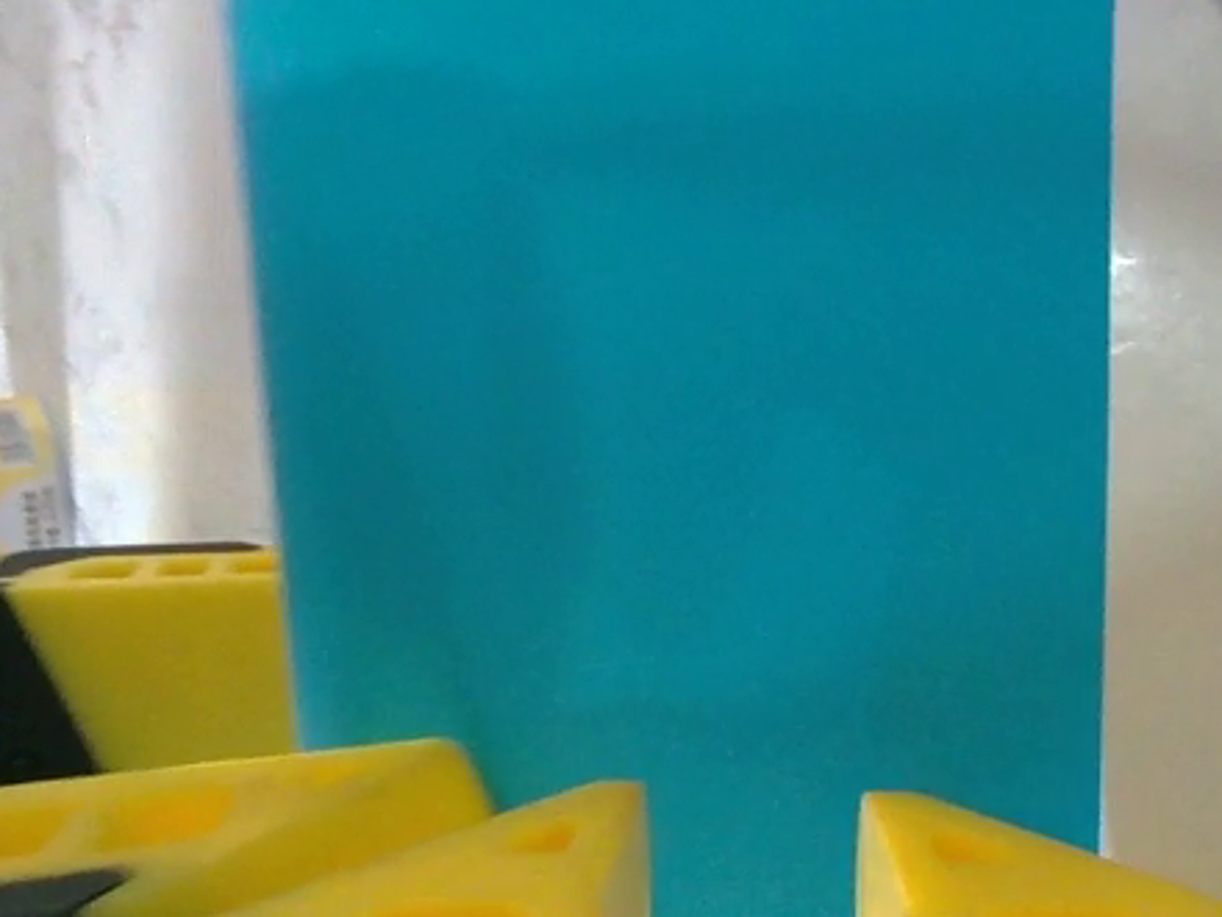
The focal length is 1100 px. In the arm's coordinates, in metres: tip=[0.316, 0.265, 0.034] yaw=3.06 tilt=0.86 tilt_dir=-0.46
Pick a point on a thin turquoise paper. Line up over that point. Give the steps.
Thin turquoise paper: pixel (673, 70)
Going straight down, the gripper lands at: (898, 775)
Error right in the picture ≈ -0.024 m
Error up in the picture ≈ 0.067 m
Picture right, in the arm's axes = (cos(yaw), sin(yaw)) = (cos(3.06), sin(3.06)) = (-0.997, 0.082)
Picture up, in the arm's axes = (-sin(yaw), cos(yaw)) = (-0.082, -0.997)
Move = error right × picture right + error up × picture up = -0.024 × (-0.997, 0.082) + 0.067 × (-0.082, -0.997) = (0.018, -0.069) m
Target = tip + move = (0.316, 0.265) + (0.018, -0.069) = (0.334, 0.196) m
Distance to move = √(0.018² + (-0.069)²) = 0.071 m
Lined up already (within 0.02 m)? 0.071 ≥ 0.02, so no
